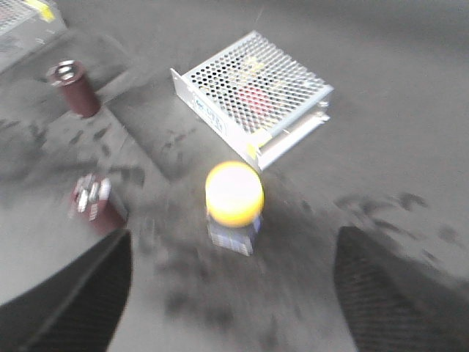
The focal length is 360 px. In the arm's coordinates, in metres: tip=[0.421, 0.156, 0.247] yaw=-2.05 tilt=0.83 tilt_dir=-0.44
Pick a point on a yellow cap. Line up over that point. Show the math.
Yellow cap: pixel (233, 187)
Spot straight below the gripper: (237, 306)
Offset right in the image ≈ -0.003 m
Offset up in the image ≈ 0.068 m
Image right, in the arm's axes = (cos(yaw), sin(yaw)) = (cos(-2.05), sin(-2.05)) = (-0.461, -0.887)
Image up, in the arm's axes = (-sin(yaw), cos(yaw)) = (0.887, -0.461)
Move = offset right × image right + offset up × image up = -0.003 × (-0.461, -0.887) + 0.068 × (0.887, -0.461) = (0.062, -0.029) m
Goal = tip + move = (0.421, 0.156) + (0.062, -0.029) = (0.483, 0.127) m
Distance to move = √(0.062² + (-0.029)²) = 0.068 m
Lined up already (within 0.02 m)? 0.068 ≥ 0.02, so no
